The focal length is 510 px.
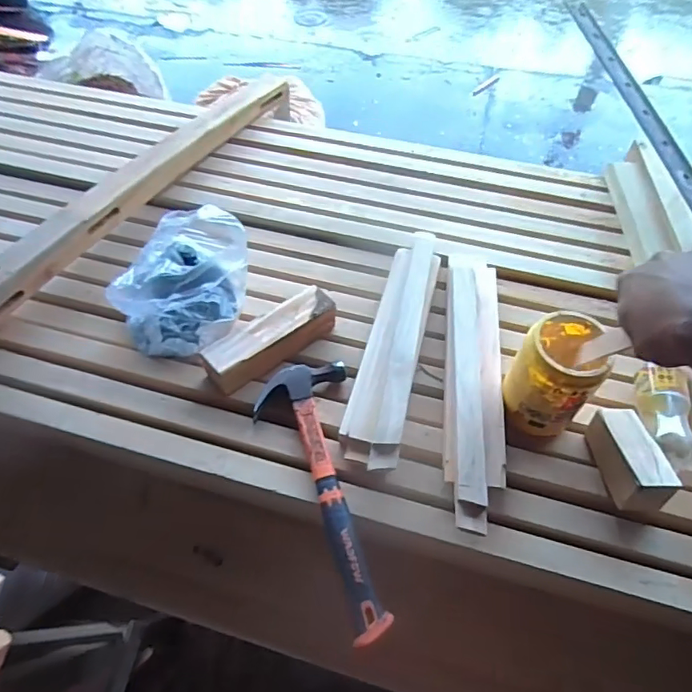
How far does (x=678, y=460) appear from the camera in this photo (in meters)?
0.591

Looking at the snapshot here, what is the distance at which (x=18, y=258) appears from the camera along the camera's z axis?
0.707 meters

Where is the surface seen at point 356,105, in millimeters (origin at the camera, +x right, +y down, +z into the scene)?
(52, -1248, 2661)

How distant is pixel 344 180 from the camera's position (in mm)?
920

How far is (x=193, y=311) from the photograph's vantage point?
679mm

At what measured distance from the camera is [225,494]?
2.062ft

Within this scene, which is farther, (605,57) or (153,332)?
(605,57)

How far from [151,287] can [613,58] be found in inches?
34.10

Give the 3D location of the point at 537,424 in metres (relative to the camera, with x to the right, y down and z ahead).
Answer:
(0.228, 0.094, 0.614)

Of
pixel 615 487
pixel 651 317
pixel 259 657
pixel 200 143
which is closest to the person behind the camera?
pixel 651 317

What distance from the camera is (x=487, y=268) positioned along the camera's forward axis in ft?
2.522

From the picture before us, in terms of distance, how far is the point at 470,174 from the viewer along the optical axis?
0.923m

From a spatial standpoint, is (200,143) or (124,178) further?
(200,143)

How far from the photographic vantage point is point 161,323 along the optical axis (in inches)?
26.86

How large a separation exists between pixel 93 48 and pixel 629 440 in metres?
1.693

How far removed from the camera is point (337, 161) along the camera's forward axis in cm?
95.2

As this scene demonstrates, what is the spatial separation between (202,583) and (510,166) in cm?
84.1

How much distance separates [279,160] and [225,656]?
3.794ft

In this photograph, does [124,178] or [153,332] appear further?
[124,178]

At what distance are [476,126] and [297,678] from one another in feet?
8.031

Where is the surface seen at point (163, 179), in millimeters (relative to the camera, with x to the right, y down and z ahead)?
(-302, -277, 852)

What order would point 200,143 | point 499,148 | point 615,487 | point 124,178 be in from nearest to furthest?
point 615,487
point 124,178
point 200,143
point 499,148

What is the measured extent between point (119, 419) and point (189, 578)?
222 mm
